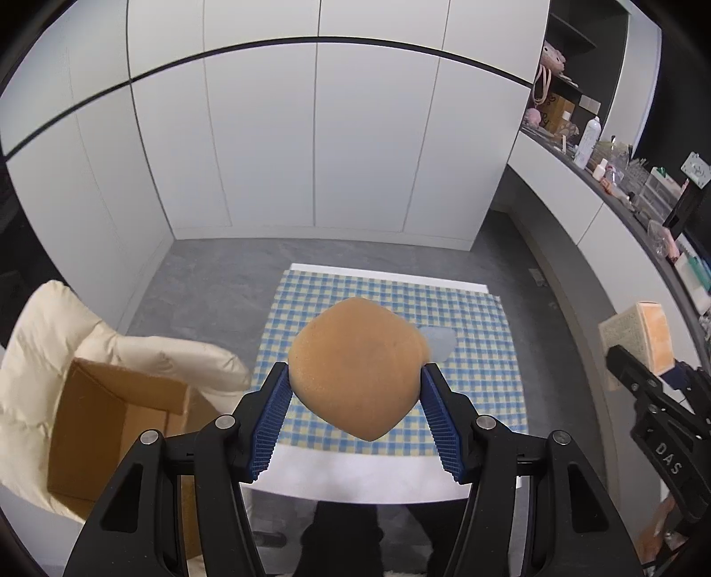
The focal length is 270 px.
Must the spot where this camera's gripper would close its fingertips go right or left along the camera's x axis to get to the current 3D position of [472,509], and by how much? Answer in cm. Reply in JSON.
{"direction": "right", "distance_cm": 2.7}

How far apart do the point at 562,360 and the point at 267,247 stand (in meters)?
1.670

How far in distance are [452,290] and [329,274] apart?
325 millimetres

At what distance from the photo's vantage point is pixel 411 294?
0.670m

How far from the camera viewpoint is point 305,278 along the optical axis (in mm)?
675

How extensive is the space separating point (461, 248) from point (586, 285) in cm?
79.4

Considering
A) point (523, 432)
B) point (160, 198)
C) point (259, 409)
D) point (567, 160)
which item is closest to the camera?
point (259, 409)

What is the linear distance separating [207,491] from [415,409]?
503 mm

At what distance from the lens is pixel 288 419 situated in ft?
1.514

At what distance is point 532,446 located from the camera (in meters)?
0.061

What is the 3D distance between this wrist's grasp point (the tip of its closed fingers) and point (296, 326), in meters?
0.474

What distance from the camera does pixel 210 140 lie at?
0.953 meters

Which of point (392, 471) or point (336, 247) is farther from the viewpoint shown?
point (336, 247)

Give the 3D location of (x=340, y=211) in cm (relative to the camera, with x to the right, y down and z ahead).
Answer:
(-6.5, -44.8, 131.8)

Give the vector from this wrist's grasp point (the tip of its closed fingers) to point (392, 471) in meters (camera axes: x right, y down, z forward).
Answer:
(0.070, 0.269, 0.285)

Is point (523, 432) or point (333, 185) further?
point (333, 185)

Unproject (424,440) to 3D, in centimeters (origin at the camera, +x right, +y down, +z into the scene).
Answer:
(13.3, 26.2, 45.4)

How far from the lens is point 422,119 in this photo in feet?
3.025

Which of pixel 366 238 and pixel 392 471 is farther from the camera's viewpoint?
pixel 366 238

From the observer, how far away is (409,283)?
2.275 feet

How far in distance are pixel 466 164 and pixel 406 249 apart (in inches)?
22.50

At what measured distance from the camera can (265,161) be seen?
3.524 feet

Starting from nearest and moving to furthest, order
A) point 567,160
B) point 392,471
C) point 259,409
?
1. point 259,409
2. point 392,471
3. point 567,160

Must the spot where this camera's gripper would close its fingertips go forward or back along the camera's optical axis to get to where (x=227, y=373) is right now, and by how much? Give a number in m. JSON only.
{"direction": "forward", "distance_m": 0.345}

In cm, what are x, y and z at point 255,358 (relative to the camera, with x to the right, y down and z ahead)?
(-38.0, 22.3, 99.9)

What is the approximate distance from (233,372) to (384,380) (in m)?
0.462

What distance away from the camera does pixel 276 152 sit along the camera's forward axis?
3.417 feet
